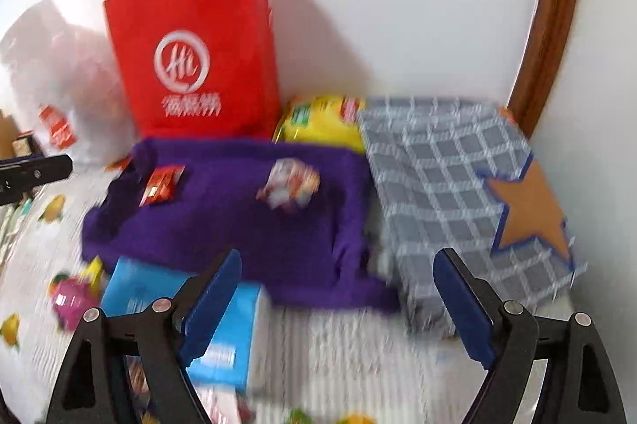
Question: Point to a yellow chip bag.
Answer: (319, 119)

